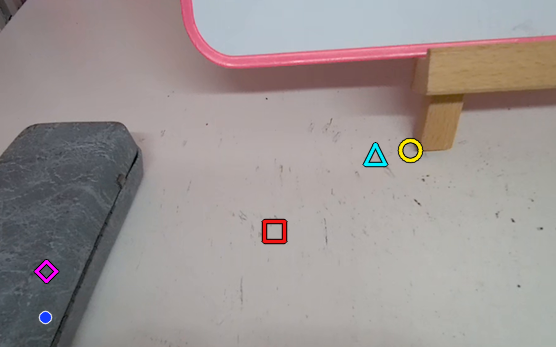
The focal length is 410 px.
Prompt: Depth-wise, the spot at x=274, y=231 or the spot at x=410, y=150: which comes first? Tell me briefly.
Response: I'd say the spot at x=274, y=231.

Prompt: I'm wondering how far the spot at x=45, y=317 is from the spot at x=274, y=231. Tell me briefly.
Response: Close to 10.9 cm.

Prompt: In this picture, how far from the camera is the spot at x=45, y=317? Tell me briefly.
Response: Its depth is about 15.5 cm.

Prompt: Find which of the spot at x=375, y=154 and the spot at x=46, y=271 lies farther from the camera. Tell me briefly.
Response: The spot at x=375, y=154 sits farther back.

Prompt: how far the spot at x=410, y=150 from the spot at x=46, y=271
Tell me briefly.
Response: approx 19.7 cm

